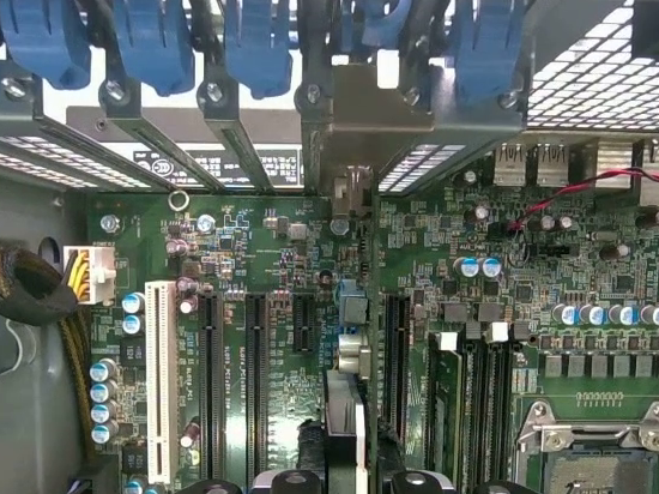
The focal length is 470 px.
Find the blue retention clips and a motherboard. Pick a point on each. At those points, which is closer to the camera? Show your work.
Blue retention clips: pixel (254, 41), depth: about 8.3 cm
Motherboard: pixel (297, 257), depth: about 20.7 cm
Depths: 8.3 < 20.7
Answer: blue retention clips
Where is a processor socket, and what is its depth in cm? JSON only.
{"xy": [596, 461], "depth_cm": 21.5}
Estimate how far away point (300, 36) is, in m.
0.092
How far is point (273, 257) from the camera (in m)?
0.207
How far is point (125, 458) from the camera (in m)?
0.208
